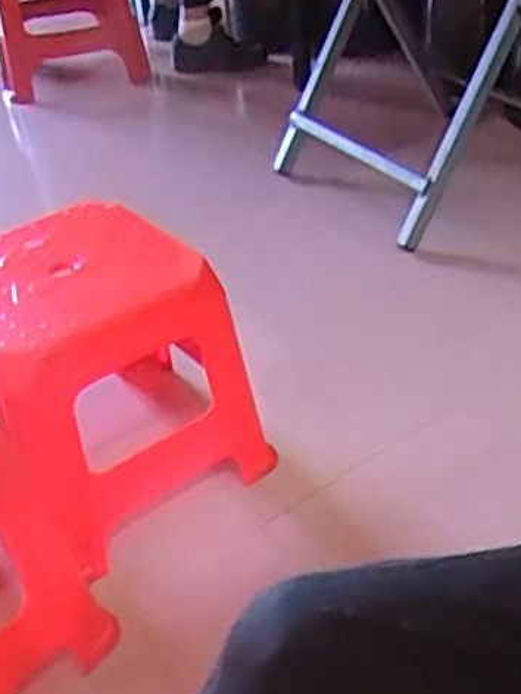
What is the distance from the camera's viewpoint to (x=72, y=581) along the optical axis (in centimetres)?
81.4

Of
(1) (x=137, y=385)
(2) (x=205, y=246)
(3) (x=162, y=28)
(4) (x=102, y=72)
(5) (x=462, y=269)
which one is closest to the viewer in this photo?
(1) (x=137, y=385)

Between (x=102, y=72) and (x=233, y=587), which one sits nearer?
(x=233, y=587)

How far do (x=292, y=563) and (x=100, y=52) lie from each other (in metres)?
1.590

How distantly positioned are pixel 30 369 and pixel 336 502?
39.9 cm

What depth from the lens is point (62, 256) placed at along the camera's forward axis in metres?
0.951

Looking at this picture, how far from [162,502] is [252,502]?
10.3 centimetres

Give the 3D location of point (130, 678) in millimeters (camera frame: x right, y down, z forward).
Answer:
(-133, 341, 904)

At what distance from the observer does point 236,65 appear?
7.586 ft

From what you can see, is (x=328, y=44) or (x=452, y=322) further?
(x=328, y=44)

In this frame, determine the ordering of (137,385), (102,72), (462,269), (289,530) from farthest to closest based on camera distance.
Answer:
(102,72), (462,269), (137,385), (289,530)

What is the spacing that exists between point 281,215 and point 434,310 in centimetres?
41.0

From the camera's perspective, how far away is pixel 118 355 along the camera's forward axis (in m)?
0.869

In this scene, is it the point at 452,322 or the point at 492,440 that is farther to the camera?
the point at 452,322

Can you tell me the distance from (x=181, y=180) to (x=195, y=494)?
760 millimetres

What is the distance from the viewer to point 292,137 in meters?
1.657

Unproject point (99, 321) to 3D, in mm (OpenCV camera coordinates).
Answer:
(-151, -24, 835)

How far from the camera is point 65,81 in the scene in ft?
7.237

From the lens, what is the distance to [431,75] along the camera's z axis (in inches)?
77.08

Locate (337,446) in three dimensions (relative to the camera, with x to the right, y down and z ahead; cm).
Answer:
(9.4, 12.1, 106.3)

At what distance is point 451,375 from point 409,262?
0.964 ft

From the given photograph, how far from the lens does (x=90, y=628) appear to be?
838mm

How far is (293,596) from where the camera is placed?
0.382 metres
